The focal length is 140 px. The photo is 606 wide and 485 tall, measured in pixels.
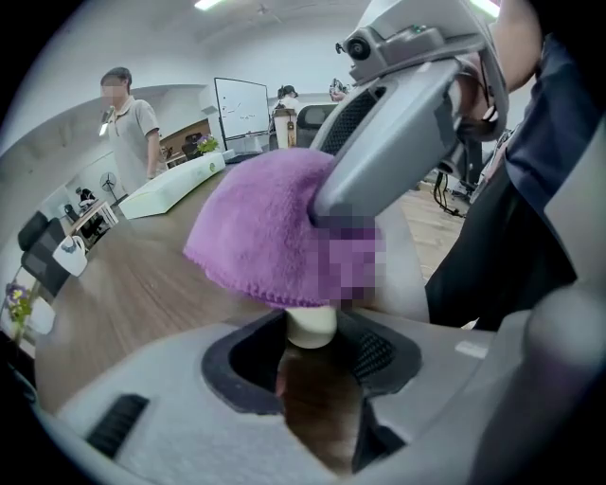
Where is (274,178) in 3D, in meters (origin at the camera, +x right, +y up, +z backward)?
(-0.018, 0.032, -0.072)

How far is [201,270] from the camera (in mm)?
147

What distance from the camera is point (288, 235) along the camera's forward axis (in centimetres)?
6.9

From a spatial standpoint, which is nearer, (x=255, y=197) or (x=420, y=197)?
(x=255, y=197)

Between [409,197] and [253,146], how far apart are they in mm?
2799

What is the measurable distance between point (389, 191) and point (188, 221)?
0.314 meters

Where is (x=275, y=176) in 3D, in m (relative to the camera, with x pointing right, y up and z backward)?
(-0.018, 0.034, -0.072)

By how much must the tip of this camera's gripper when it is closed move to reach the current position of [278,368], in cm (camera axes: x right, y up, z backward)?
(-3.0, -4.3, 2.5)

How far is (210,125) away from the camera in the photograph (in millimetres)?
2382

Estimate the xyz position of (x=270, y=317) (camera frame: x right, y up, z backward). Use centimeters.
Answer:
(-1.8, -3.8, -6.3)

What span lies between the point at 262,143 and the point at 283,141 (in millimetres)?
2421

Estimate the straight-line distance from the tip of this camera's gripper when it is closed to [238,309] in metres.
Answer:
0.074

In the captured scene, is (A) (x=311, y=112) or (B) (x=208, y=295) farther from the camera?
(A) (x=311, y=112)

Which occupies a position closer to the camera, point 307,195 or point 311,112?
point 307,195

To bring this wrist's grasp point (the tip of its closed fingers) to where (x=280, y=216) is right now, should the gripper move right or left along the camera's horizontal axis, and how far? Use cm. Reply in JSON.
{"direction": "left", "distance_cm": 2.1}

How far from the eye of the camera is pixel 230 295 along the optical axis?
5.01 inches

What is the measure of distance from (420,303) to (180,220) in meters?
0.401

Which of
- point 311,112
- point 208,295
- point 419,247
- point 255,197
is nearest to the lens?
point 255,197

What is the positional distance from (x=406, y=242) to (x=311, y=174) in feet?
0.566

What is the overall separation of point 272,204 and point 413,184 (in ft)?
0.243

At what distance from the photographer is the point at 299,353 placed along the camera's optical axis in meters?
0.093

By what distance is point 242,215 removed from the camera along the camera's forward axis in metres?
0.068

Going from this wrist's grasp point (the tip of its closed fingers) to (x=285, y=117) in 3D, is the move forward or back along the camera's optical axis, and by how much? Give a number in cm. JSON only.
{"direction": "forward", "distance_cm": 30.6}

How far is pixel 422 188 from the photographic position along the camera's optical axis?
228.3cm

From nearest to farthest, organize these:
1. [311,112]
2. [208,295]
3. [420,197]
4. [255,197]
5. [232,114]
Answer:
[255,197] → [208,295] → [311,112] → [232,114] → [420,197]

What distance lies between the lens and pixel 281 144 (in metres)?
0.493

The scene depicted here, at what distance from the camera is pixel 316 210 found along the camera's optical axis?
7.2cm
